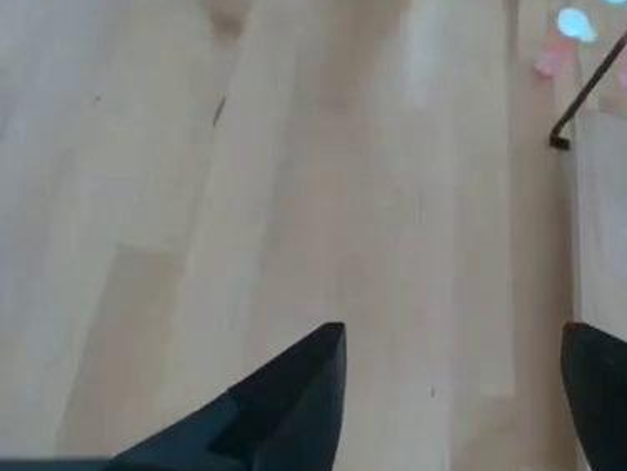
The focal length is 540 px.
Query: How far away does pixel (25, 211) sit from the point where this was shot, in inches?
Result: 15.3in or so.
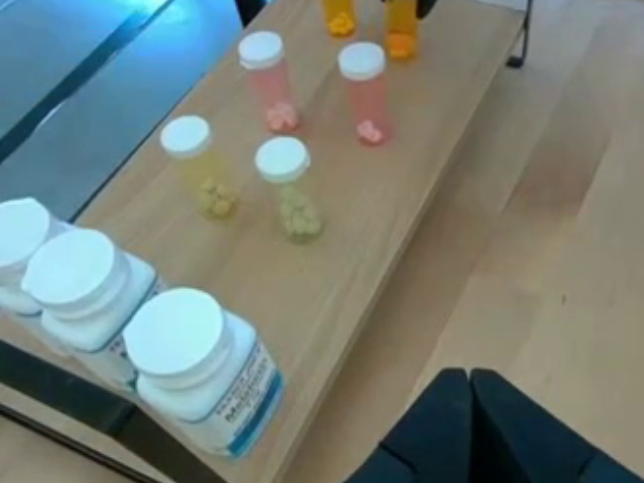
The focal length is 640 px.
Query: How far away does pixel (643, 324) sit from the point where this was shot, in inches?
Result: 14.4in or so.
